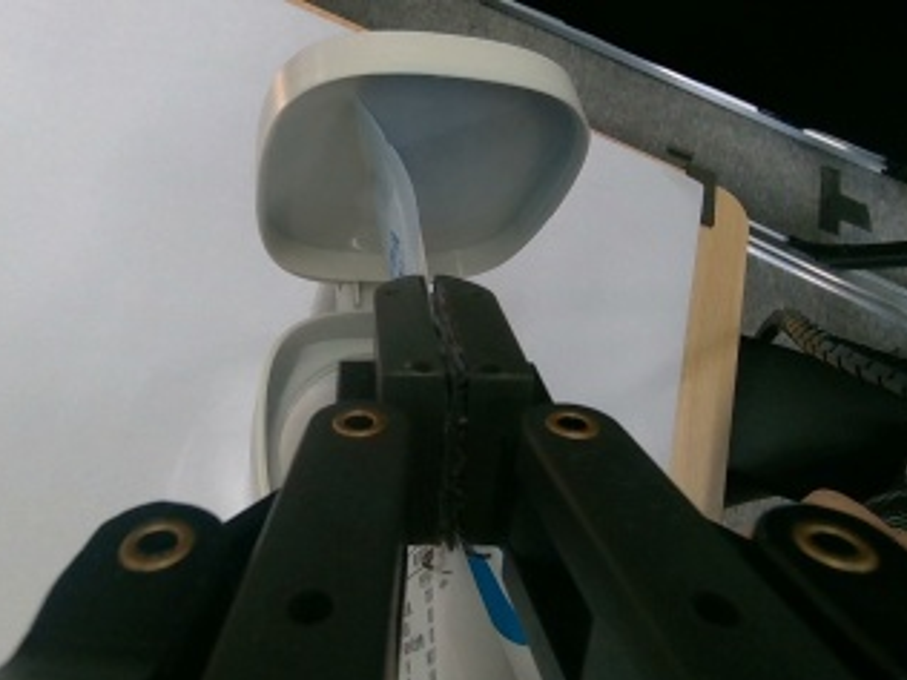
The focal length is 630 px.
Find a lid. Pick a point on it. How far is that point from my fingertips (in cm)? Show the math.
Where the fingertips would meet: at (443, 355), depth ≈ 11.2 cm
Lid: at (457, 107), depth ≈ 13.1 cm
Forward = object depth - fingertip depth = 13.1 - 11.2 = 1.9 cm
Right of the fingertips ≈ 0.5 cm
Down from the fingertips ≈ -5.2 cm
Straight-line distance = √(forward² + right² + down²) = √(1.9² + 0.5² + (-5.2)²) = 5.6 cm
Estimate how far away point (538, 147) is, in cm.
14.4
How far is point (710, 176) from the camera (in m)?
0.393
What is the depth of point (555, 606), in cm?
7.2
